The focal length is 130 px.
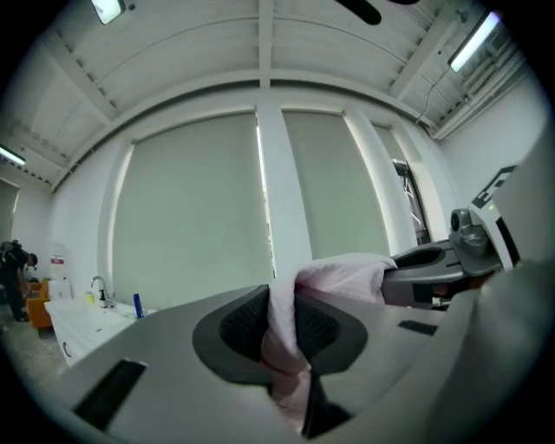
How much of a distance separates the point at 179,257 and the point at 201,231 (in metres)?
0.264

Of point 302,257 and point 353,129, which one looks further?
point 353,129

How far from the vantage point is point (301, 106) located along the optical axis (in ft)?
3.730

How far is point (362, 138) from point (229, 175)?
1344 millimetres

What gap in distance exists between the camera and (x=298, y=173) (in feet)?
3.303

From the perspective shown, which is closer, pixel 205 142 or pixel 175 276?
pixel 175 276

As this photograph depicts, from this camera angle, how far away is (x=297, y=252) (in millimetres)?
734

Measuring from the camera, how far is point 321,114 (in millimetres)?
1206

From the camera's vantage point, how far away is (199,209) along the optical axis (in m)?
0.889

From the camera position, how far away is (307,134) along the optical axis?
1.109 meters

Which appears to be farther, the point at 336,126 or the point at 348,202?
the point at 336,126

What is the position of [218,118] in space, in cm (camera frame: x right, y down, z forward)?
(-61.6, -110.4, 110.7)

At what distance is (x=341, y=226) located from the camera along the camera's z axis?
93.3cm

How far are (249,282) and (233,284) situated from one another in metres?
0.107

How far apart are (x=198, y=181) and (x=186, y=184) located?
0.112 m

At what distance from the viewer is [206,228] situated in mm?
863

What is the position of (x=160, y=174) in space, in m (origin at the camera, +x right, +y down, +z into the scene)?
(-1.064, -0.436, 0.928)

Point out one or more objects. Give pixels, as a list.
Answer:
- pink cloth (282, 334)
